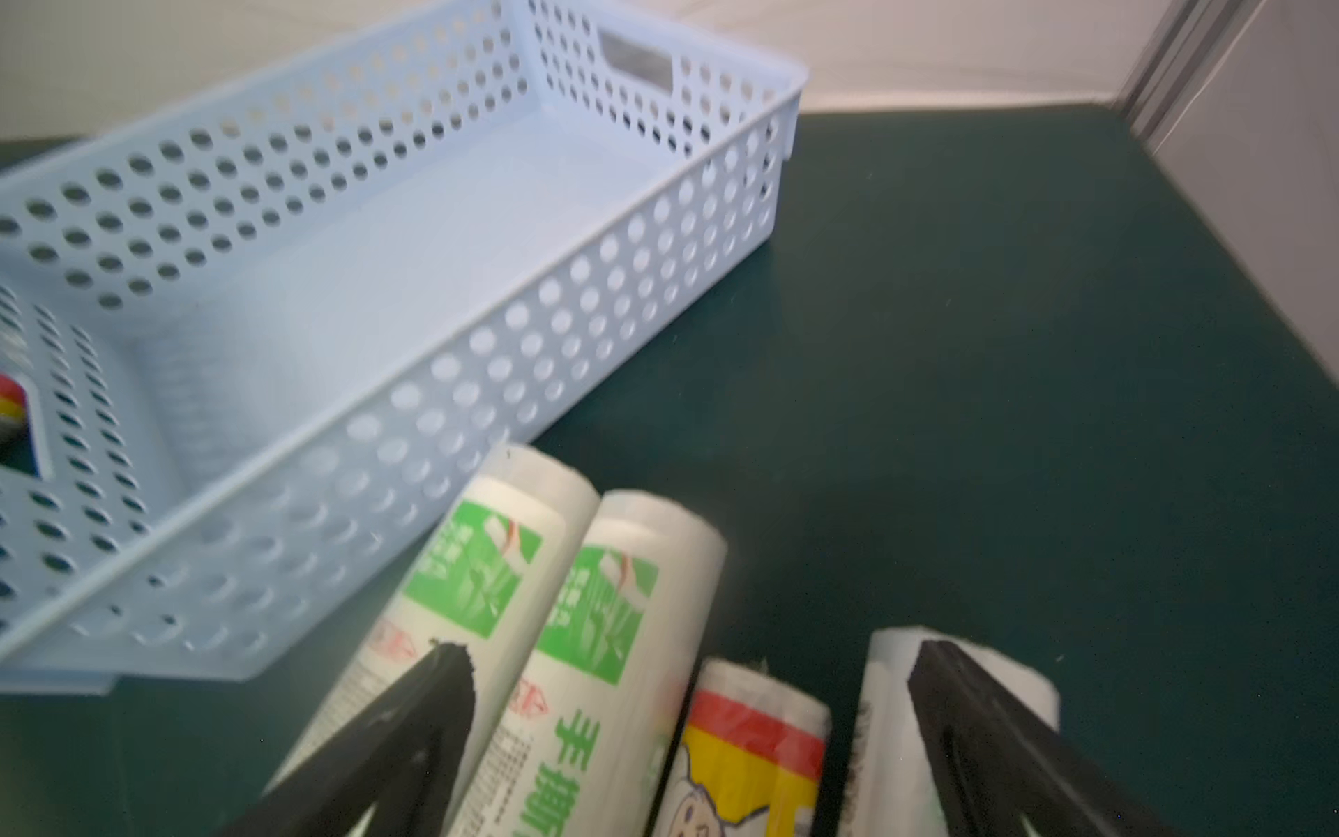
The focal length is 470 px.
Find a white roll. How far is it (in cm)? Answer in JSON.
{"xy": [569, 768], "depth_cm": 11.5}
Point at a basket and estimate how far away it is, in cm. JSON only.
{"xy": [332, 277], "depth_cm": 29.0}
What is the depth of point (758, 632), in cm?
17.1
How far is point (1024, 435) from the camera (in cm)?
20.9
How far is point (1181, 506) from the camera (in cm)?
18.8
